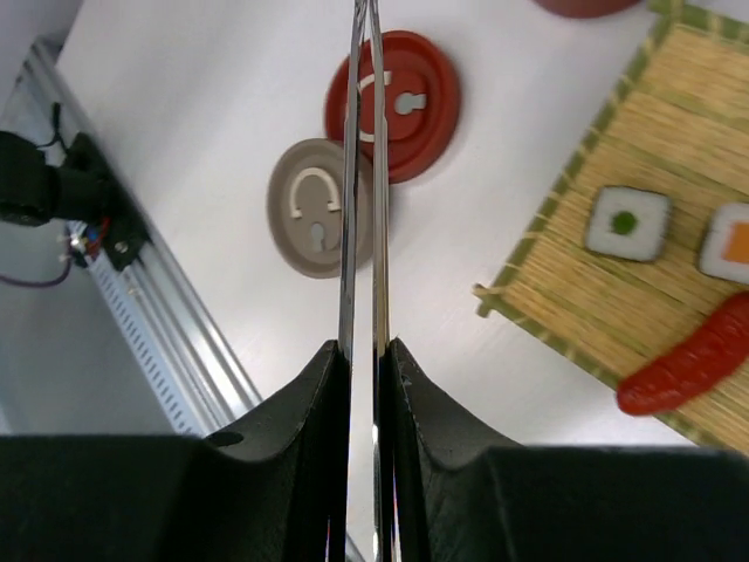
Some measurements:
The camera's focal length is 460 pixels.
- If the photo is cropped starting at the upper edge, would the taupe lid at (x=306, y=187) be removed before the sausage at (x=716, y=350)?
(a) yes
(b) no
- a
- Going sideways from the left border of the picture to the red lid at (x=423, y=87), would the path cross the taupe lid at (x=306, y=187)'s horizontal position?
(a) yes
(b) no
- a
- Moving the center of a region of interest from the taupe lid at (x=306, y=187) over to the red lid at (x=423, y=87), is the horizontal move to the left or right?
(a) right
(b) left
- a
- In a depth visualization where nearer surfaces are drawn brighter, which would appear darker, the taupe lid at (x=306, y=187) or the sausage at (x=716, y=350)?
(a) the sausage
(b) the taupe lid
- b
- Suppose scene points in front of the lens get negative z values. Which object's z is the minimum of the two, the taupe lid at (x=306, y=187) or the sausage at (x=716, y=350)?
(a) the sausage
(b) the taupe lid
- b
